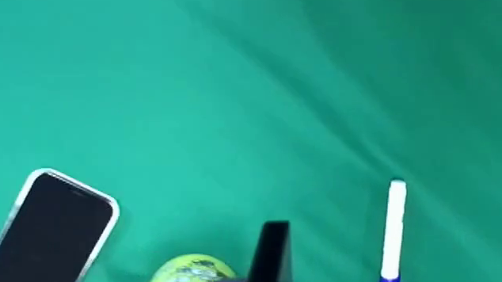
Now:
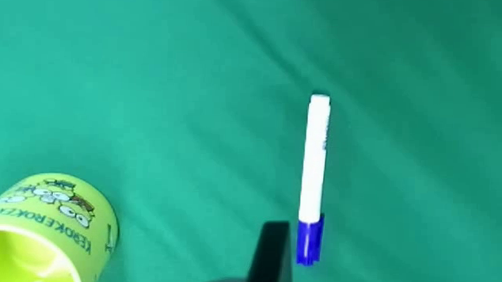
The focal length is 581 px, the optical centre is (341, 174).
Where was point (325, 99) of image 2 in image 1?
[401, 183]
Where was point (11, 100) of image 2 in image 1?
[165, 201]
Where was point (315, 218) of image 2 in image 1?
[395, 275]
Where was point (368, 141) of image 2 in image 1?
[433, 213]
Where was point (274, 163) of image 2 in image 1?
[362, 235]
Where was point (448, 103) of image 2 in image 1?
[493, 180]
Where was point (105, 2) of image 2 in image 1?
[238, 125]
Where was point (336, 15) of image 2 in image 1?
[408, 121]
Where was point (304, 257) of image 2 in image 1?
out of view
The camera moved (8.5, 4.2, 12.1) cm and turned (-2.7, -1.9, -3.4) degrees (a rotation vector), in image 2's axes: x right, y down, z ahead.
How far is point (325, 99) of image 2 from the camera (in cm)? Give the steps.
In image 1: (401, 183)
Lens distortion: small
With the camera's turn undone = (401, 183) rotated by (2.7, 1.9, 3.4) degrees = (421, 160)
Parallax in x = 421 - 325 = 96 px
Pixels from centre = 421 - 341 = 80 px
Depth = (focal length * move right - pixels from centre * move ahead) / parallax = (581 * 8.5 - 80 * 12.1) / 96 = (4938.5 - 968) / 96 = 3970.5 / 96 = 41.4 cm
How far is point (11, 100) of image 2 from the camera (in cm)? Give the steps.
In image 1: (165, 201)
Lens distortion: small
With the camera's turn undone = (165, 201) rotated by (2.7, 1.9, 3.4) degrees = (185, 164)
Parallax in x = 185 - 11 = 174 px
Pixels from centre = 185 - 341 = -156 px
Depth = (focal length * move right - pixels from centre * move ahead) / parallax = (581 * 8.5 - (-156) * 12.1) / 174 = (4938.5 - (-1887.6)) / 174 = 6826.1 / 174 = 39.2 cm
